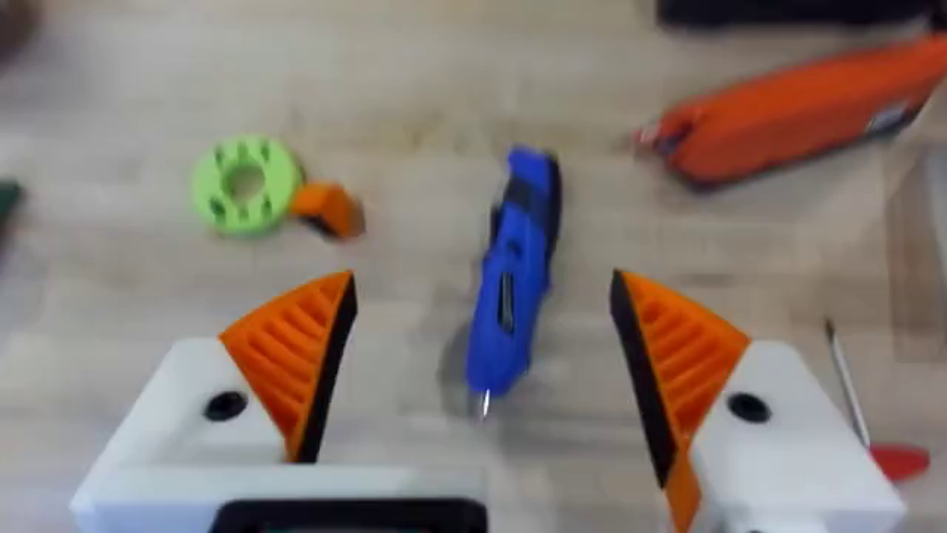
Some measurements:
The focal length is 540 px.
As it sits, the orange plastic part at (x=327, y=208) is nine centimetres tall.
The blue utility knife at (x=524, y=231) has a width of five centimetres.
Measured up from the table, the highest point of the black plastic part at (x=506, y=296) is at four centimetres.
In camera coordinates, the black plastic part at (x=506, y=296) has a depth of forty centimetres.
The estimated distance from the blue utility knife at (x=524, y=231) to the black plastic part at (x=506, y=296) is five centimetres.
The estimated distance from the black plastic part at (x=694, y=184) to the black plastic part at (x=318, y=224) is thirty-one centimetres.
